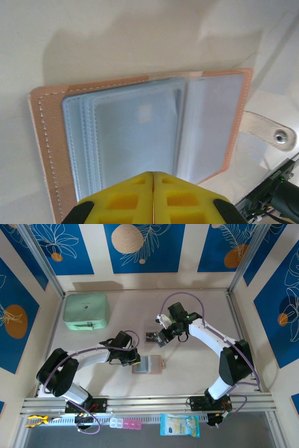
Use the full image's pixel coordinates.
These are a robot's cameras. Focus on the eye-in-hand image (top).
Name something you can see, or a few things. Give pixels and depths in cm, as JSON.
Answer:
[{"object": "open holder", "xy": [51, 136], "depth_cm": 8.0}]

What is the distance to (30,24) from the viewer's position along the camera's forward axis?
0.220 feet

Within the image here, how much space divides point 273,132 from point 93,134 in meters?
0.15

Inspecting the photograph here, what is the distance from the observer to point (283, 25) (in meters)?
0.18

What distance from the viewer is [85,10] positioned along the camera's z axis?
76 millimetres

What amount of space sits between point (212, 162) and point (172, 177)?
10.7 centimetres

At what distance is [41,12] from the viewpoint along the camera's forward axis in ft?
0.22

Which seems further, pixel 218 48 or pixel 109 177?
pixel 218 48

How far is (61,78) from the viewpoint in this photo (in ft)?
0.26

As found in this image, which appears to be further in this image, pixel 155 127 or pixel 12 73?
pixel 155 127

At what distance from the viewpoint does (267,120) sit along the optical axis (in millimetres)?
164

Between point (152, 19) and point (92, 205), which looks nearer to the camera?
point (92, 205)

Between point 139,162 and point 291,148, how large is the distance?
127mm

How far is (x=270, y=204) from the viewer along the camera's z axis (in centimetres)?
36.3

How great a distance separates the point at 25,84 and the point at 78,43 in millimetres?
27

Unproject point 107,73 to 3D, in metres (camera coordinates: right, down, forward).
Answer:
(-0.021, -0.019, 0.091)

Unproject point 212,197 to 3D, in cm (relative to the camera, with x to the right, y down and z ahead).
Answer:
(2.2, 3.0, 6.5)

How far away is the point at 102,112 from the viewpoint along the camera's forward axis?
0.276 feet
